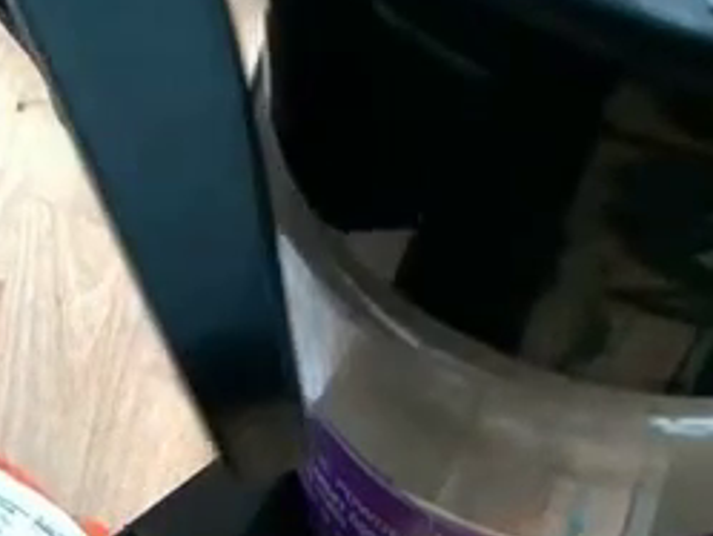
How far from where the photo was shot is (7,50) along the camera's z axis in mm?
439

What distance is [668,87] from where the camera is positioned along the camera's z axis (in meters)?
0.038

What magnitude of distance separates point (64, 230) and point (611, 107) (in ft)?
1.294

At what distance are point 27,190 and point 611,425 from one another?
1.273 feet

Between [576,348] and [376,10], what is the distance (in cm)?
2.1

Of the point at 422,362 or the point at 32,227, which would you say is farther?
the point at 32,227

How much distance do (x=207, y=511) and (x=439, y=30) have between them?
0.051 m

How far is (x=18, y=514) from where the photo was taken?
301 mm

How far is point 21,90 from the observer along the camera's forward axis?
43.1 centimetres

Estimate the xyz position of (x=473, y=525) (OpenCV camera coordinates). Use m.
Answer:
(0.008, 0.018, 0.066)

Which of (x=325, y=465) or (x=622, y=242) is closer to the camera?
(x=622, y=242)

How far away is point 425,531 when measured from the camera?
0.225 ft

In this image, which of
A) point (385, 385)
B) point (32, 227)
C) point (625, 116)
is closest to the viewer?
point (625, 116)

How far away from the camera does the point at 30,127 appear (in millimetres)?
425

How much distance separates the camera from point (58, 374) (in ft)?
1.226

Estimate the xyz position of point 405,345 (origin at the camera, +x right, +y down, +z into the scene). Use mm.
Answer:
(3, 5, 56)

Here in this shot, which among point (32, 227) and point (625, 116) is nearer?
point (625, 116)

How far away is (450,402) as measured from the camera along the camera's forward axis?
5.7 centimetres

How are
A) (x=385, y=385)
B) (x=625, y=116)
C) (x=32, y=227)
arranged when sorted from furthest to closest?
(x=32, y=227) > (x=385, y=385) > (x=625, y=116)

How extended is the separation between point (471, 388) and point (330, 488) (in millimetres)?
24

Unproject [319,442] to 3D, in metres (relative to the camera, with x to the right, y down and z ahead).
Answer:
(-0.003, 0.014, 0.072)

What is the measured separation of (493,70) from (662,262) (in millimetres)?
13

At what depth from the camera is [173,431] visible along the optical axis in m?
0.391
